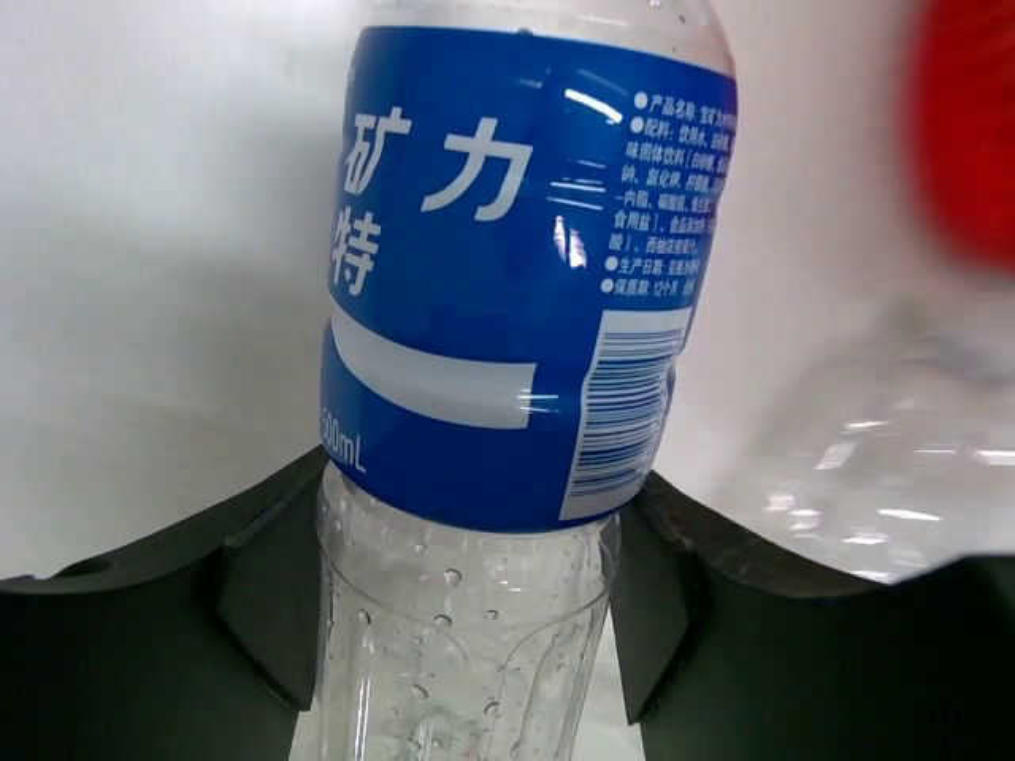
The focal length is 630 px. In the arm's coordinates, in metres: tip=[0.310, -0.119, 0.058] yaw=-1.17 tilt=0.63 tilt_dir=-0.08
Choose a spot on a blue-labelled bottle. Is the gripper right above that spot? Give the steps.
Blue-labelled bottle: pixel (536, 149)
Where the gripper would land: (426, 387)
Error right in the picture ≈ -0.009 m (as if seen from straight overhead; perspective puts the point's pixel right of the landing spot)
Error up in the picture ≈ 0.067 m
Picture right, in the arm's axes = (cos(yaw), sin(yaw)) = (cos(-1.17), sin(-1.17)) = (0.390, -0.921)
Picture up, in the arm's axes = (-sin(yaw), cos(yaw)) = (0.921, 0.390)
Move = error right × picture right + error up × picture up = -0.009 × (0.390, -0.921) + 0.067 × (0.921, 0.390) = (0.058, 0.034) m
New position = tip + move = (0.310, -0.119) + (0.058, 0.034) = (0.368, -0.085) m
Length of the move = √(0.058² + 0.034²) = 0.067 m
Lined up (within 0.02 m)? 0.067 ≥ 0.02, so no
